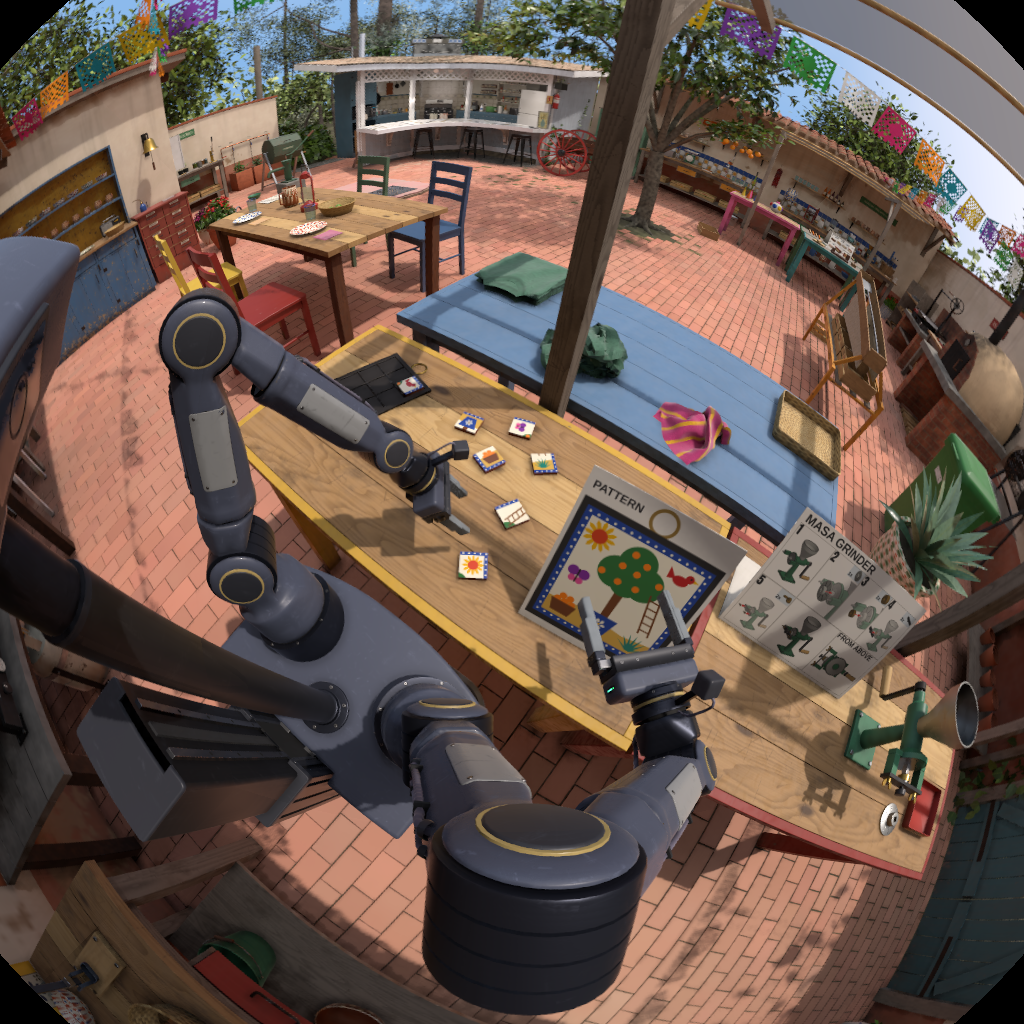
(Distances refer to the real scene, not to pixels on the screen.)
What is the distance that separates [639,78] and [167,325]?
738 millimetres

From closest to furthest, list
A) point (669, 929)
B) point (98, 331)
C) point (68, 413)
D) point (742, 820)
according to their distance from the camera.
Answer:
point (669, 929)
point (742, 820)
point (68, 413)
point (98, 331)

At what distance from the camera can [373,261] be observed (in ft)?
9.972

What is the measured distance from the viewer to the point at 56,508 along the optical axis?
1.460m

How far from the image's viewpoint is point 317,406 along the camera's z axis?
1.452 ft

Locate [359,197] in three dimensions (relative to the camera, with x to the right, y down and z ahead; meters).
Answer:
(-1.089, -2.245, 2.161)

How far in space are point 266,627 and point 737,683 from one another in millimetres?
884

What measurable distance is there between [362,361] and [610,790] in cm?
116.6

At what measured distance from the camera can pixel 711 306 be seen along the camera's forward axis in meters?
3.297

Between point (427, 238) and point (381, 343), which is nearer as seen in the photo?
point (381, 343)

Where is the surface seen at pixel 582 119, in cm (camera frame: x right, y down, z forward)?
(155.8, -867.5, 594.0)

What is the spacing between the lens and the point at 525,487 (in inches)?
35.44

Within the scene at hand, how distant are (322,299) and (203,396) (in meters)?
3.006

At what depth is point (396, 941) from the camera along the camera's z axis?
2.738 ft

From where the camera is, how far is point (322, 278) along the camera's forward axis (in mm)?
2840

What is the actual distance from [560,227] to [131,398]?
180.43 inches

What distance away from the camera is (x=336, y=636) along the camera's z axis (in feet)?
2.071

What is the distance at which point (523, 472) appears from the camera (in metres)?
0.921

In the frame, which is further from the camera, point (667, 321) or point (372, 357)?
point (667, 321)

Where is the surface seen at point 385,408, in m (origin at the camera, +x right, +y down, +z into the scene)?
(-0.319, -0.261, 0.972)

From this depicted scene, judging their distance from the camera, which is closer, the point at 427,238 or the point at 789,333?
the point at 427,238

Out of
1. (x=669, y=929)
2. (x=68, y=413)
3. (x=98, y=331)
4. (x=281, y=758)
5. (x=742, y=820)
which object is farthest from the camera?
(x=98, y=331)

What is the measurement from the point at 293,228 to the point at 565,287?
2126 mm
